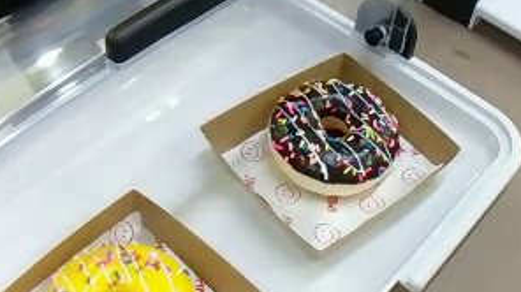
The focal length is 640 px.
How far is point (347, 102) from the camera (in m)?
0.46
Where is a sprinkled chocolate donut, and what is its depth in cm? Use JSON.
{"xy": [335, 136], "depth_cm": 44.8}
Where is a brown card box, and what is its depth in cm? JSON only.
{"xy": [219, 275], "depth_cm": 38.4}
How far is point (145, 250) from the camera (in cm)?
37.2
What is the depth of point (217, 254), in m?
0.38
